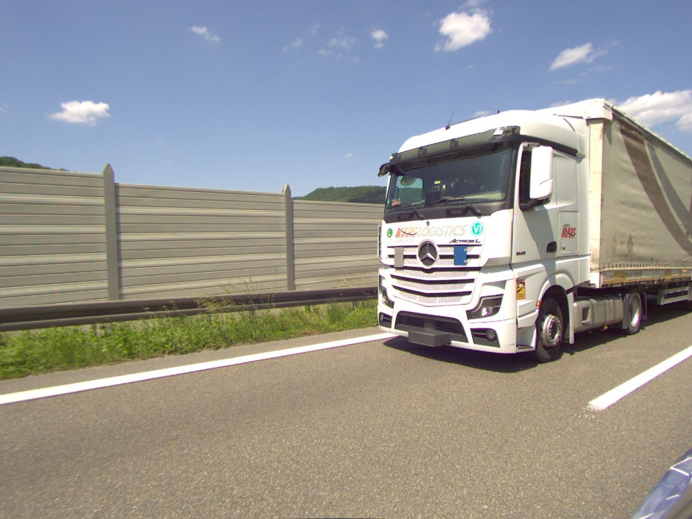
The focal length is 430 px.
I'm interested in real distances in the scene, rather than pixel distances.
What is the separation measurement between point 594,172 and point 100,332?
8.27 meters

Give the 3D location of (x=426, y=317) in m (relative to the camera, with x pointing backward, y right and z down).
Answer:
(-6.65, 1.24, 0.85)

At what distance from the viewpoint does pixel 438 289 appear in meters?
6.36

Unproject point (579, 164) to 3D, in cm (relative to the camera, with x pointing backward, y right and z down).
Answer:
(-677, 366, -143)

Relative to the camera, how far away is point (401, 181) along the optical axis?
7279mm

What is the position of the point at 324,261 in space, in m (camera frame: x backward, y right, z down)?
(-11.40, -0.58, 0.05)

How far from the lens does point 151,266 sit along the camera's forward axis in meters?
8.55

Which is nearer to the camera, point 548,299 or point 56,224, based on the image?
point 548,299

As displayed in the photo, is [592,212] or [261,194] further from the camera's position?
[261,194]

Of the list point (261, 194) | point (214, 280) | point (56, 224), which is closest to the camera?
point (56, 224)

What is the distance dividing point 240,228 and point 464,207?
5.54 metres

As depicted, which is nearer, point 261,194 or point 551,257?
point 551,257

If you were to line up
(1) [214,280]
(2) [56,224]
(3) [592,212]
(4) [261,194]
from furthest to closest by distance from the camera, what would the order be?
1. (4) [261,194]
2. (1) [214,280]
3. (2) [56,224]
4. (3) [592,212]

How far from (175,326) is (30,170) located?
367 centimetres

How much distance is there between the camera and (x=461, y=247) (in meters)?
6.08

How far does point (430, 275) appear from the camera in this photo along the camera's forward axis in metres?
6.47

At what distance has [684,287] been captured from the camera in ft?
36.4

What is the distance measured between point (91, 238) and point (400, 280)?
18.6 ft

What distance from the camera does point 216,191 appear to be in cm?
937

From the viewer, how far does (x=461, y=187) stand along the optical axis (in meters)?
7.70

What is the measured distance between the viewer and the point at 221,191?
9.44 m

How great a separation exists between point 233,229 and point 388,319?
4.38 m

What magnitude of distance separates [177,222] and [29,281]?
273 centimetres
